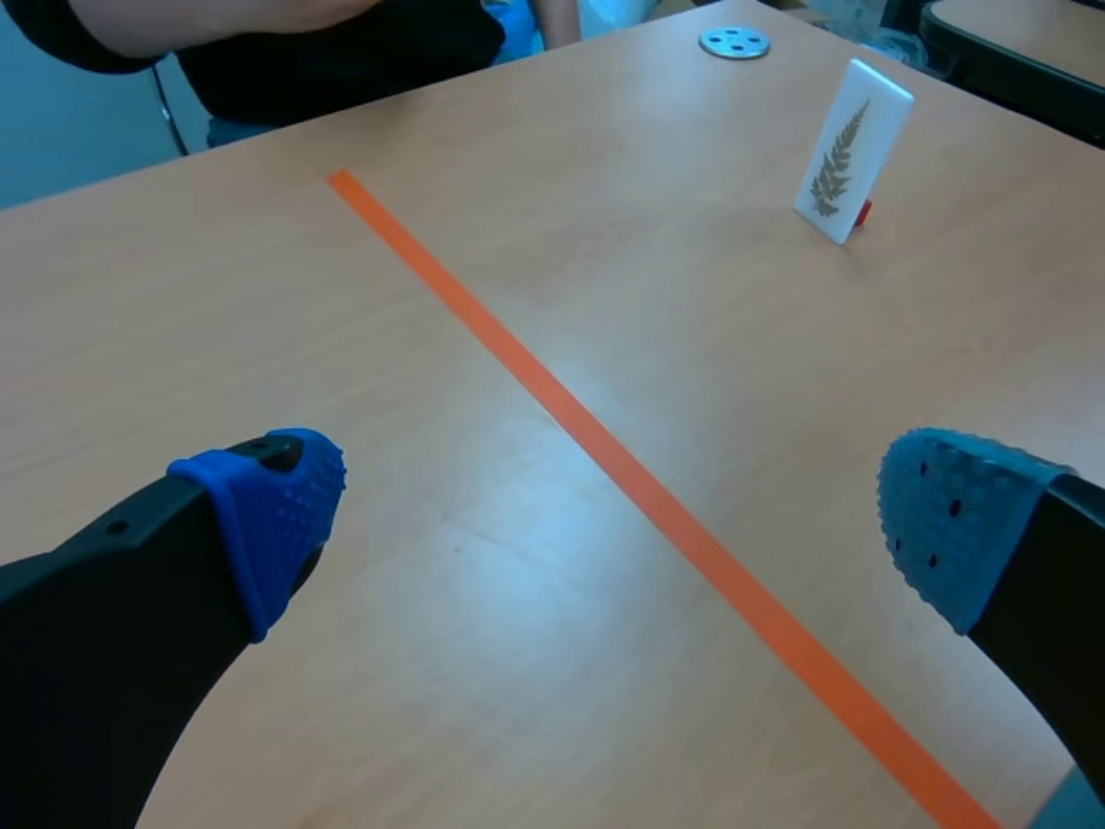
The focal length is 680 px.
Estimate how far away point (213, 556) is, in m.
0.086
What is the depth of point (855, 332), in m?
0.461
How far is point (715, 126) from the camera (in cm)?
63.1
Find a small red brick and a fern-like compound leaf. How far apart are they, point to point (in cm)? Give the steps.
Small red brick: pixel (862, 215), depth ≈ 53.3 cm
Fern-like compound leaf: pixel (841, 156), depth ≈ 49.3 cm
Gap in the image plane ≈ 4.5 cm
Depth gap = 53.3 - 49.3 = 4.0 cm
Total distance = sqrt(gap in the image plane^2 + depth gap^2) = sqrt(4.5^2 + 4.0^2) = 6.0 cm
